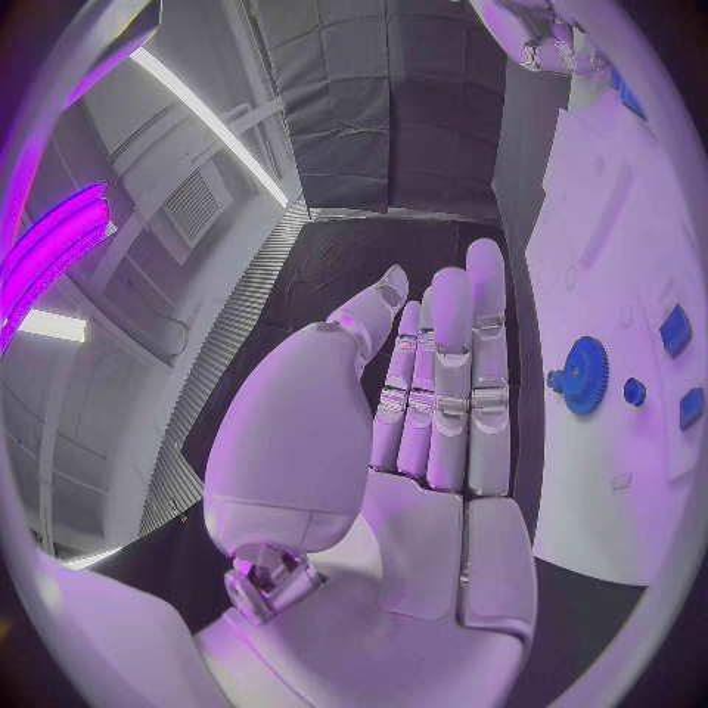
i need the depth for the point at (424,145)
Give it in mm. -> 798 millimetres
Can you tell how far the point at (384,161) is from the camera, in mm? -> 916 millimetres
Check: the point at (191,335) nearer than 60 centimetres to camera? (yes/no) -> no
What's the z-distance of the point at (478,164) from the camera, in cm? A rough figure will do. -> 76 centimetres
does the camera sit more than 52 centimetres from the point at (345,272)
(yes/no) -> yes
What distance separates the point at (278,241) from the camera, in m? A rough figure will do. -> 1.39 metres
